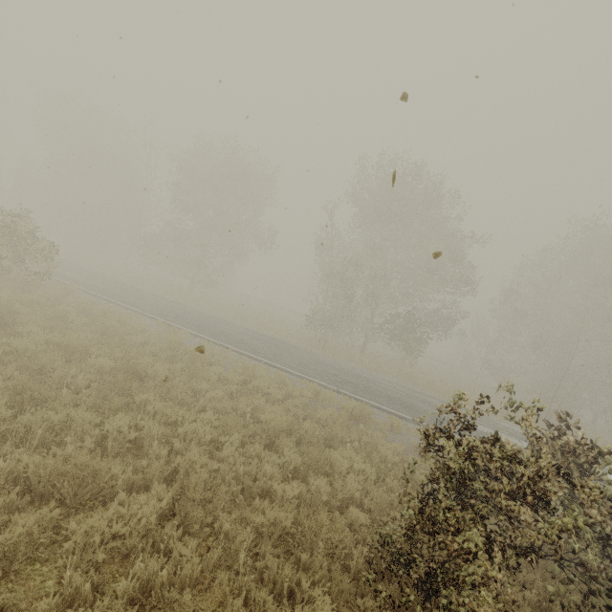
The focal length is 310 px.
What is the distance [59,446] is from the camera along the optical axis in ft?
16.6

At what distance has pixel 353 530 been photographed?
17.2 feet

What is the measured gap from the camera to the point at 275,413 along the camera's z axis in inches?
327

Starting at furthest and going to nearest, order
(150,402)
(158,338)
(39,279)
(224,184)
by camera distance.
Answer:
(224,184) → (39,279) → (158,338) → (150,402)

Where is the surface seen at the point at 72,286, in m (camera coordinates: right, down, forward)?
(-11.16, -0.94, 14.61)

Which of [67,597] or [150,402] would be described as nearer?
[67,597]

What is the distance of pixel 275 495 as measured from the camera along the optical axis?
5.47m

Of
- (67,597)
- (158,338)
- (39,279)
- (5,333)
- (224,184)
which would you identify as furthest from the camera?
(224,184)

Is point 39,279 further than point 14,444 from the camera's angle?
Yes

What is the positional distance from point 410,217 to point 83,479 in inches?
992

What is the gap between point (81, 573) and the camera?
334 cm

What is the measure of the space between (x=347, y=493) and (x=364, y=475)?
1.40m

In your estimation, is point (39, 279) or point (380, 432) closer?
point (380, 432)

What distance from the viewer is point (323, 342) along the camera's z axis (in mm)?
25766

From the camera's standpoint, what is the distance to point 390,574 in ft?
13.5

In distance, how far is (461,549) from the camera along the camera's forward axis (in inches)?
132

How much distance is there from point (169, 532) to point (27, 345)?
20.4 ft

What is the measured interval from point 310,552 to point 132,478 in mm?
2888

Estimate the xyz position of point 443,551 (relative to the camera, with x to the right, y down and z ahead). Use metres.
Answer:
(1.56, 2.78, 3.47)

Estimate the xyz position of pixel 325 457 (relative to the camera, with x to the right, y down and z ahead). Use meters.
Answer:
(0.46, 3.52, 7.11)
